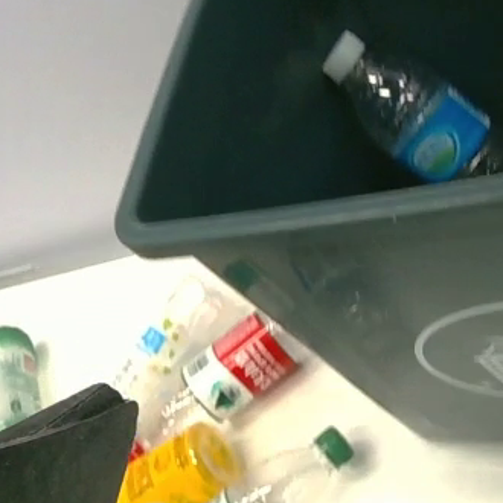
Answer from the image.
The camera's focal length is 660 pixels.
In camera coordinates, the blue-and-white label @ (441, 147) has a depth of 46.7 cm.
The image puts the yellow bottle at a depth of 54.8 cm.
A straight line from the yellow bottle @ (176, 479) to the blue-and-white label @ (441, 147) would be 34.0 cm long.
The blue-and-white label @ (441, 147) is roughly 5.9 cm across.
